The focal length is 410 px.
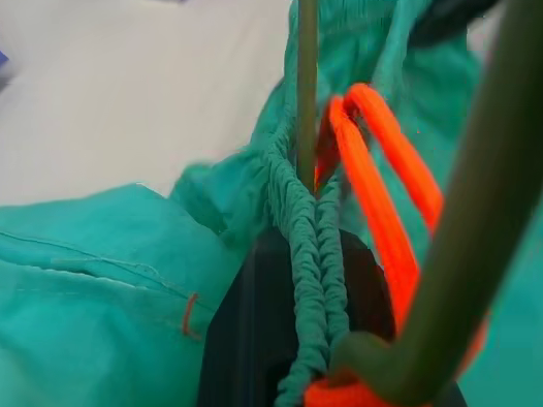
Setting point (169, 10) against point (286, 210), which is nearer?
point (286, 210)

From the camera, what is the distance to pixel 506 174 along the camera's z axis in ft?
0.146

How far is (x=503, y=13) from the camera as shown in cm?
4.3

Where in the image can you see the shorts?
(62, 293)

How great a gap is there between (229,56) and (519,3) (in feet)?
1.164

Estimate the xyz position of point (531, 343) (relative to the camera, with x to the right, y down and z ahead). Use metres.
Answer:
(0.113, 0.061, 0.175)

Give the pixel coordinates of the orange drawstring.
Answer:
[383, 189]

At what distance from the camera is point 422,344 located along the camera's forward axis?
5.2cm

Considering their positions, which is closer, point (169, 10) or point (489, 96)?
point (489, 96)

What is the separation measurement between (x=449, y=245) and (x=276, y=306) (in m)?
0.027

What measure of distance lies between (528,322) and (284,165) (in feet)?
0.509

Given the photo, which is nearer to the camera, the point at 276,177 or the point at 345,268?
the point at 345,268

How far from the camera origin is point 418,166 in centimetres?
6.8

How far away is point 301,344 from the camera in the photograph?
6.0 cm

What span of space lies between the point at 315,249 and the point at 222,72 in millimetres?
318

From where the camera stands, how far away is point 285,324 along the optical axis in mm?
61

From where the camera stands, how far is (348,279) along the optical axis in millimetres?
65

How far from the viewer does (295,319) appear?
61mm

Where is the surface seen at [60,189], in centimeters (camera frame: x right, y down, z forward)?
(-15.3, -1.0, 29.2)

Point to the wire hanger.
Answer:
[308, 54]
